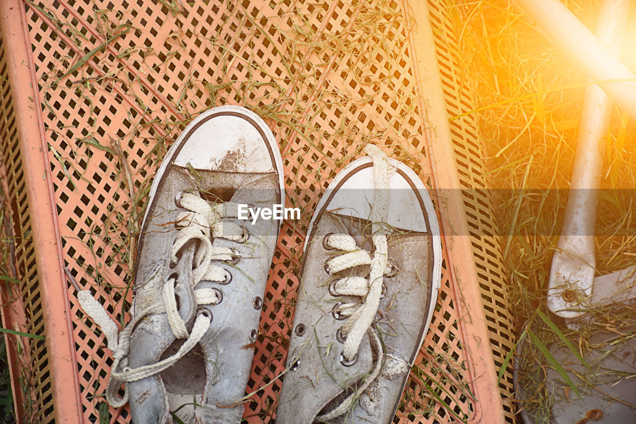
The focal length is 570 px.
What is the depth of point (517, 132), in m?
0.50
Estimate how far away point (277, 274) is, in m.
0.47
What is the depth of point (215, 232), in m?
0.45
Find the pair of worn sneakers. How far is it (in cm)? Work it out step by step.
Pixel: (233, 269)
Opposite edges: (91, 315), (439, 254)
Size in pixels = √((439 - 91)² + (315 - 254)²) = 353 px
Real size ≈ 27.3 cm
Depth = focal length × real size / size in pixels = 570 × 27.3 / 353 = 44.1 cm
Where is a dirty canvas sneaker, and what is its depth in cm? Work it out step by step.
Pixel: (198, 274)
Opposite edges: (163, 422), (236, 106)
Size in pixels = √((236 - 163)² + (422 - 106)²) = 324 px
Real size ≈ 24.7 cm
Depth = focal length × real size / size in pixels = 570 × 24.7 / 324 = 43.5 cm
